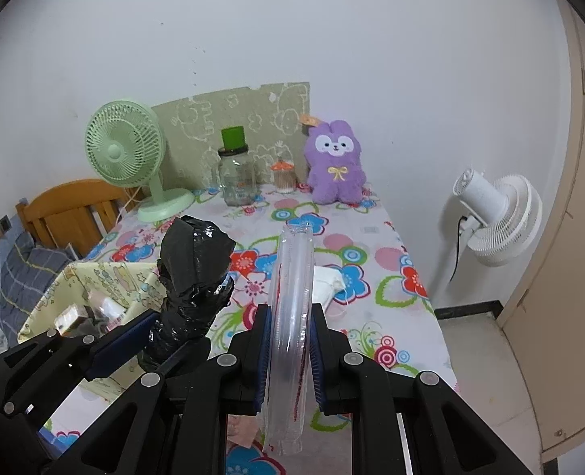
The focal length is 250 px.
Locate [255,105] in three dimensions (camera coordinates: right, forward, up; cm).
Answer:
(-9.5, 58.2, 34.9)

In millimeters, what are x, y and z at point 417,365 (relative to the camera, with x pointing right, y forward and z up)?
(144, 231, -144)

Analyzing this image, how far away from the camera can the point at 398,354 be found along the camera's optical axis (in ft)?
0.812

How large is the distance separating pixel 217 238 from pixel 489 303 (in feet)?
4.790

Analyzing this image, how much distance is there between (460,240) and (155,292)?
2.410ft

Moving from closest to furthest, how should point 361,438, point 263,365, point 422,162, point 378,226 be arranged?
point 361,438, point 263,365, point 378,226, point 422,162

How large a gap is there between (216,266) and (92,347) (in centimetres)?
7.7

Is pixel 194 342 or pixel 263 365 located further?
pixel 194 342

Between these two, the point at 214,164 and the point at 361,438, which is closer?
the point at 361,438

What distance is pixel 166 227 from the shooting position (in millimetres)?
538

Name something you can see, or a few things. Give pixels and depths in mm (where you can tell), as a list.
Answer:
- purple plush (335,162): 540 mm
- clear plastic pouch (292,295)
- white fan (496,219): 501 mm
- white cloth (328,288): 315 mm
- green fan (128,154): 429 mm
- small jar (284,176): 606 mm

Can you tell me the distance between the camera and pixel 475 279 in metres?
0.905

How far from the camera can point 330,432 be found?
0.598 ft

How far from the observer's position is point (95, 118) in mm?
376

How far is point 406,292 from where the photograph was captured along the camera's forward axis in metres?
0.326

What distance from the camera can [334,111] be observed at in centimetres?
58.7

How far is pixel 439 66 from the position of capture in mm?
475

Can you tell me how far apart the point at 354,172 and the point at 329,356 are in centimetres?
52.2
